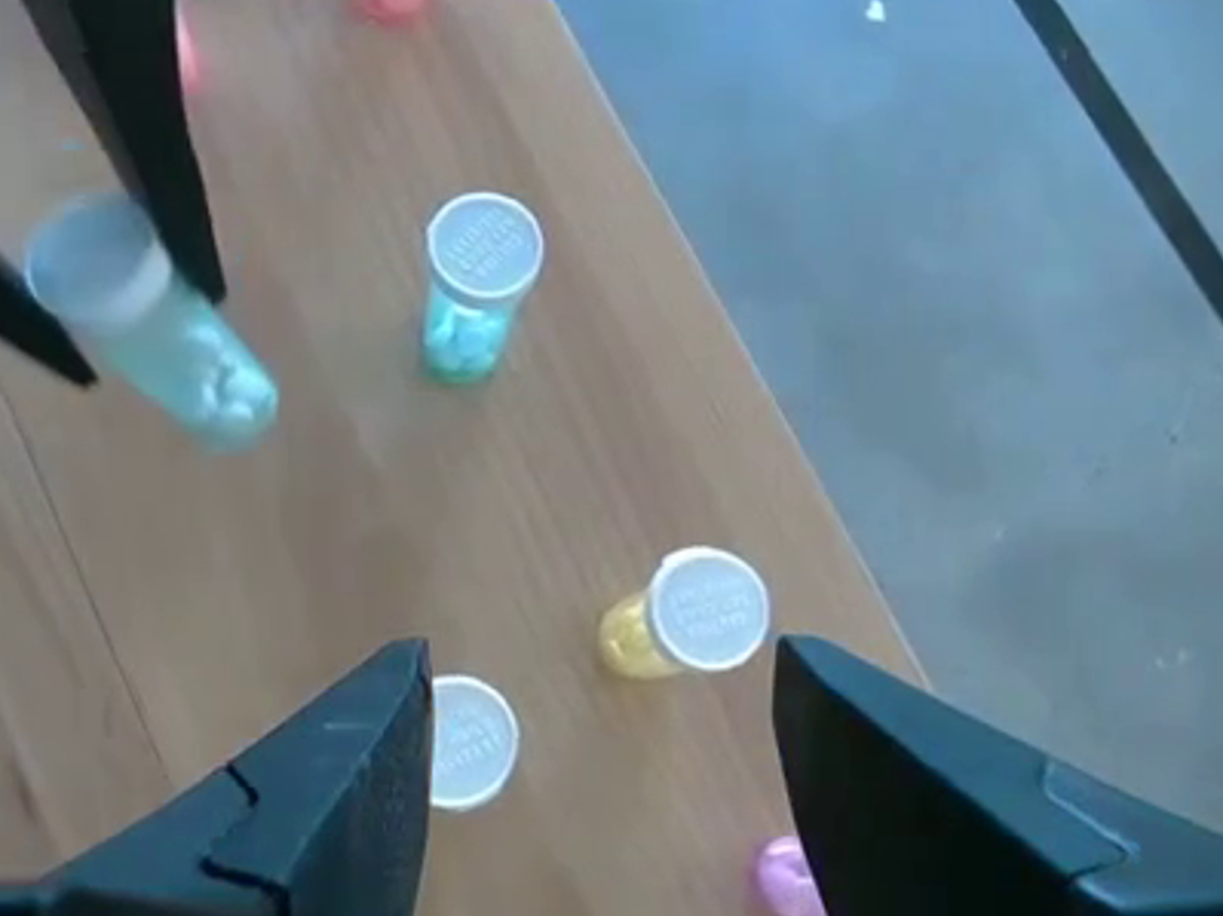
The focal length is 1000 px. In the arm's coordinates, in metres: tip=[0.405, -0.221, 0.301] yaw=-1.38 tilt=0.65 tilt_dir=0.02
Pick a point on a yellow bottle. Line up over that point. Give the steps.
Yellow bottle: pixel (681, 617)
Going straight down, the gripper lands at: (515, 726)
Offset right in the picture: about 0.036 m
Offset up in the picture: about 0.024 m
Picture right, in the arm's axes = (cos(yaw), sin(yaw)) = (cos(-1.38), sin(-1.38)) = (0.190, -0.982)
Picture up, in the arm's axes = (-sin(yaw), cos(yaw)) = (0.982, 0.190)
Move = offset right * picture right + offset up * picture up = 0.036 * (0.190, -0.982) + 0.024 * (0.982, 0.190) = (0.030, -0.031) m
Goal = tip + move = (0.405, -0.221) + (0.030, -0.031) = (0.435, -0.252) m
Length of the move = sqrt(0.030^2 + (-0.031)^2) = 0.043 m
Lined up already (within 0.02 m)? 0.043 >= 0.02, so no
